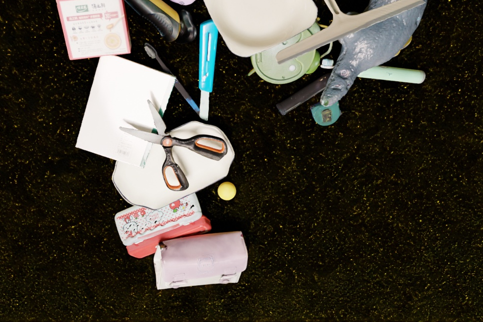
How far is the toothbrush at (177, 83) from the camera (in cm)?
90.1
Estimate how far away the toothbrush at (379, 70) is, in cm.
88.3
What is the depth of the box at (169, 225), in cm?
107.0
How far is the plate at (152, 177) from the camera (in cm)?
98.9
